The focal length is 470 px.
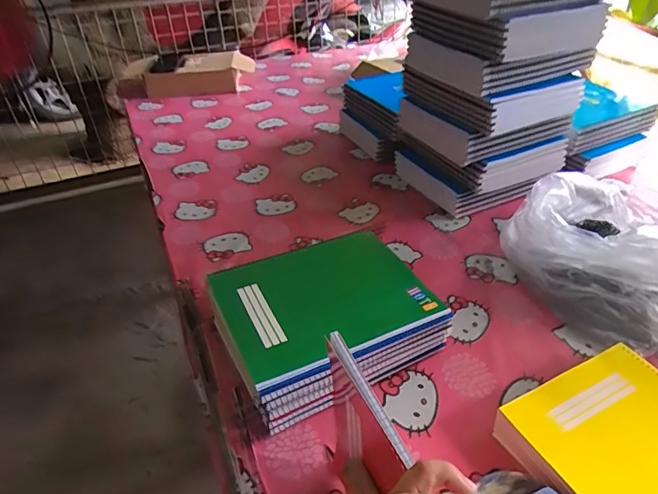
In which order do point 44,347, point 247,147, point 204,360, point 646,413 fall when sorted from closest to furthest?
point 646,413 < point 204,360 < point 247,147 < point 44,347

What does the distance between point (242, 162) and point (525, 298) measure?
2.247 feet

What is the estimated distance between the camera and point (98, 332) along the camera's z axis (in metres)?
1.780

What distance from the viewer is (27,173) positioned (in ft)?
6.008

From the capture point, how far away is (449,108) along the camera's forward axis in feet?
2.776

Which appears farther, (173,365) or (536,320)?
(173,365)

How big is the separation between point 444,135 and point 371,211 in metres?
0.203

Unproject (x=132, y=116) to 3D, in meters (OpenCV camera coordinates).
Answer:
(-0.559, -0.370, 1.342)

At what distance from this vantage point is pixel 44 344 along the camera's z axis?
1.723 m

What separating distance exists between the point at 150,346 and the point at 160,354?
6.9cm

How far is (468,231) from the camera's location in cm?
84.2

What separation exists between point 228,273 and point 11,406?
4.923ft

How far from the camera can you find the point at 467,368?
0.593m

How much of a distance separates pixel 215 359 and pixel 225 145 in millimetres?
684

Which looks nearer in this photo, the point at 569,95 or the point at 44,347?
the point at 569,95

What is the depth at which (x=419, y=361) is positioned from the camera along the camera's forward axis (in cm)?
60.0

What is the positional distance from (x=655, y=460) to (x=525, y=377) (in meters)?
0.154

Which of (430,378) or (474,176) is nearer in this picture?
(430,378)

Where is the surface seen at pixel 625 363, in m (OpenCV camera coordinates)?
(0.351, 0.138, 0.541)

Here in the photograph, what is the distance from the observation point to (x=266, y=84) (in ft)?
5.108

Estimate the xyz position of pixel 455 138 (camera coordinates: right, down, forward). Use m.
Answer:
(0.239, -0.204, 0.871)

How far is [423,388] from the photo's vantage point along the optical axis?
570 mm

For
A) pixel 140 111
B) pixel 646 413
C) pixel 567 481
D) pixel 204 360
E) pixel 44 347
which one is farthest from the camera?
pixel 44 347
